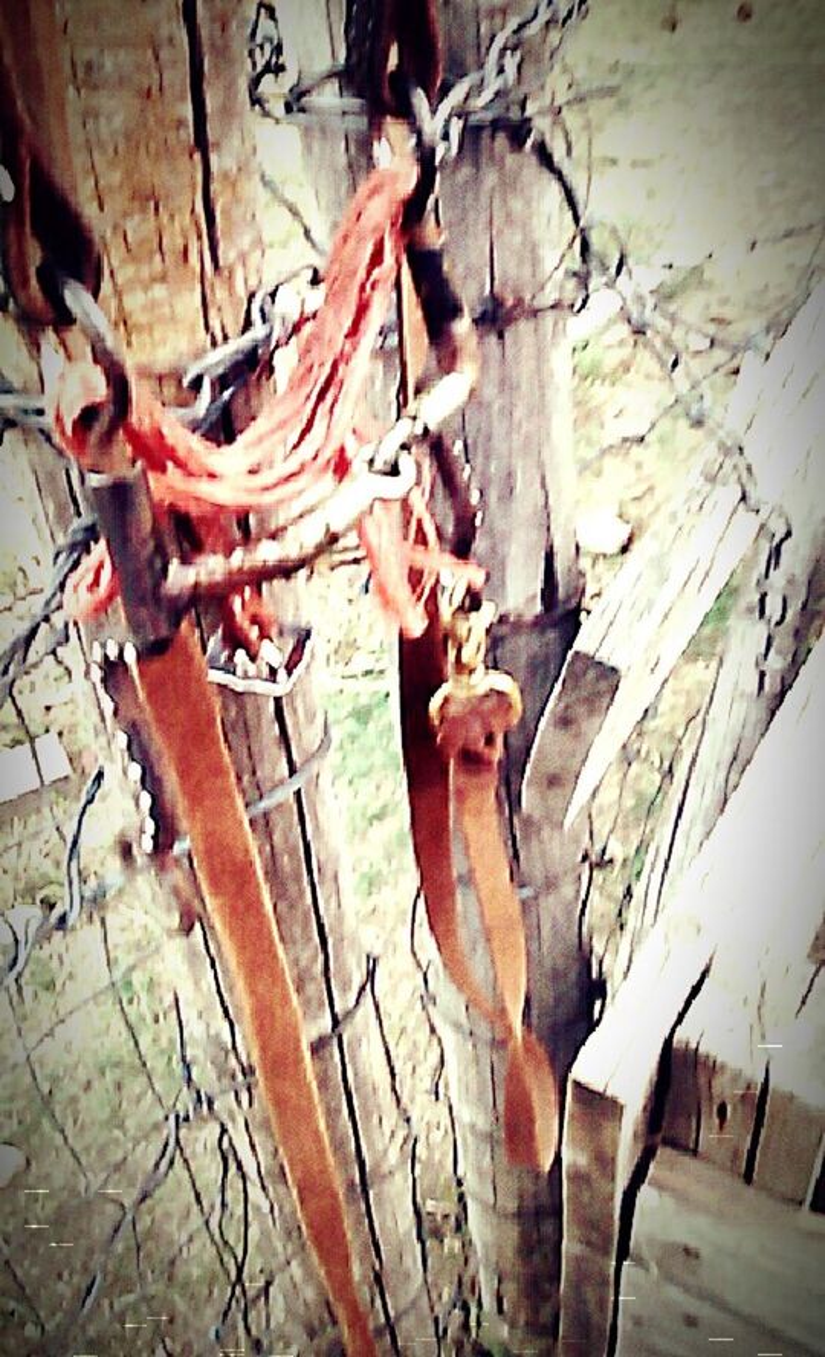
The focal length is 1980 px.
distance camera to the brown leather strap at (475,819): 1126 mm
the orange rope at (284,421) distance from lens: 1000 mm
nearer the camera, point (19,173) or point (521,945): Point (19,173)
estimated depth of the metal clip at (106,364): 964 mm
point (197,433) camera range: 990 mm
range the brown leather strap at (475,819) to the orange rope at (284,421): 265 mm
